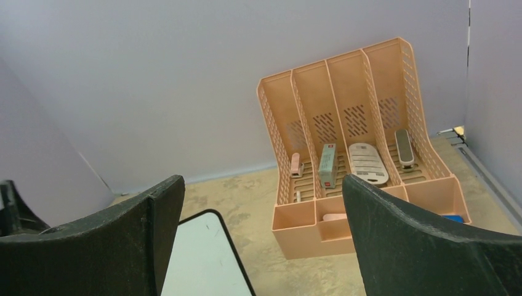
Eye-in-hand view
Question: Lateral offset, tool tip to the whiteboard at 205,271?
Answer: 9.0 centimetres to the left

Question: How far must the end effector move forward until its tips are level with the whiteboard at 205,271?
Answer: 3.1 centimetres

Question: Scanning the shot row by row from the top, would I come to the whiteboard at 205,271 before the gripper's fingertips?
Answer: no

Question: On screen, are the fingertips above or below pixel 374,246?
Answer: above

